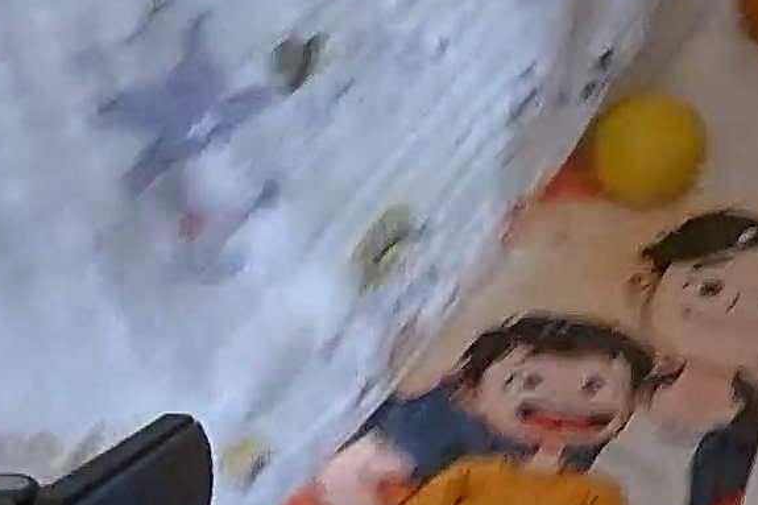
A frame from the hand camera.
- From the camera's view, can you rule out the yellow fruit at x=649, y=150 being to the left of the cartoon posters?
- yes
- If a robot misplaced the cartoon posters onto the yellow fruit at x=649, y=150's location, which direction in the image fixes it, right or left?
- left
